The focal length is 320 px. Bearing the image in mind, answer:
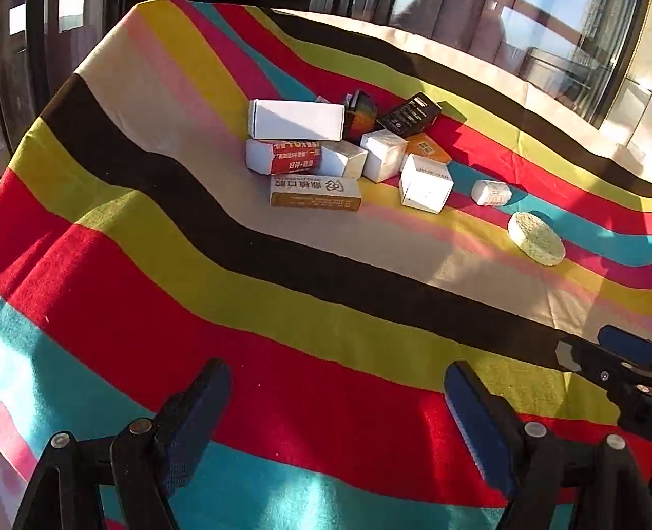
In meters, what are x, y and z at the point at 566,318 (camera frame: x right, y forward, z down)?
(0.227, 0.234, 0.049)

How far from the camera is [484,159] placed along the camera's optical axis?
38.3 centimetres

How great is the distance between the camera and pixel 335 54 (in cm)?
38.5

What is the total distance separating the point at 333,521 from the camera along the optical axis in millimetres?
113

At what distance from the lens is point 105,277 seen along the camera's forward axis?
14.1cm

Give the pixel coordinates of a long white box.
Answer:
(297,119)

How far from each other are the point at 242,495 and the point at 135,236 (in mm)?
152

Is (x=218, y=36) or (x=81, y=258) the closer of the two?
(x=81, y=258)

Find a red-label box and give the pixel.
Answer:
[286,156]

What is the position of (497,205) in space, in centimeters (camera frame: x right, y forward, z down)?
(20.7, 33.9, -7.4)

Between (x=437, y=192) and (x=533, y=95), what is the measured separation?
0.31m

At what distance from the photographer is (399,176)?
341 millimetres

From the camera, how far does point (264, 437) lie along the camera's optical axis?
13.8 centimetres

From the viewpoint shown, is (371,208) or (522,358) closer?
(522,358)

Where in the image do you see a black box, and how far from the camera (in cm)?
(409, 114), 34.3 cm

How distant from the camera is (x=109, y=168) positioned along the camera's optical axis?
183 mm

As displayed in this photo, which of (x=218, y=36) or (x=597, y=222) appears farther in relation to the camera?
(x=597, y=222)

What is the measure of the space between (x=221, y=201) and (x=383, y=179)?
0.568 ft

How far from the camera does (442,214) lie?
0.999 ft

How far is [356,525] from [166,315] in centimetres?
15.1
